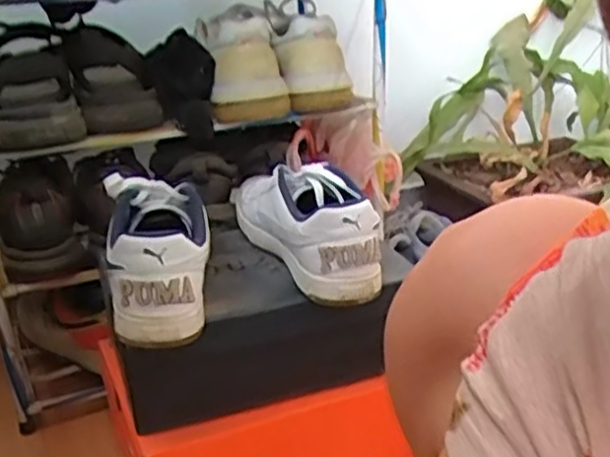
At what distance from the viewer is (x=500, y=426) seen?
0.770 ft

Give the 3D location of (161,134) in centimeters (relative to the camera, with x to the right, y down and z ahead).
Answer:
(-17.7, -11.6, 87.5)

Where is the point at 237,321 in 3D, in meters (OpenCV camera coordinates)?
(-0.065, 0.091, 0.692)

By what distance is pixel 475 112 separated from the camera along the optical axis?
1.446 meters

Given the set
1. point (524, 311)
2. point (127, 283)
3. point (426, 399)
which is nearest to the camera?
point (524, 311)

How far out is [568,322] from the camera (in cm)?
22.5

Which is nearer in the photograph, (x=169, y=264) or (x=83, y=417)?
(x=169, y=264)

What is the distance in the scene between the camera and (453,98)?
4.385 ft

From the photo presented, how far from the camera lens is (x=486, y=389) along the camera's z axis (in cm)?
24.3

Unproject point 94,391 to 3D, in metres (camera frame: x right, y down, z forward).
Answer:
(-0.278, 0.215, 0.938)

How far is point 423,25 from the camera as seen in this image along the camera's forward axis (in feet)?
3.973

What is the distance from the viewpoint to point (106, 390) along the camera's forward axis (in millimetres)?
940

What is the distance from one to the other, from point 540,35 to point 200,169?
858mm

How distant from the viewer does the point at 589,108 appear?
136.8 cm

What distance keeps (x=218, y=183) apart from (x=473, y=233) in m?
0.617

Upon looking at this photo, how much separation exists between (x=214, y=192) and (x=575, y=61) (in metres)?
0.824

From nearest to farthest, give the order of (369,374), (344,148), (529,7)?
(369,374), (344,148), (529,7)

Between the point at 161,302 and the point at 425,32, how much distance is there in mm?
803

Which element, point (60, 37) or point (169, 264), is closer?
point (169, 264)

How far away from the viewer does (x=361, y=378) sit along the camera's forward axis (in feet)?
2.539

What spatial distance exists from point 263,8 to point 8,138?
0.396 metres

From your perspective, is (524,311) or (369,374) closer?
(524,311)

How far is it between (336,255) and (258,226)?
0.511 ft
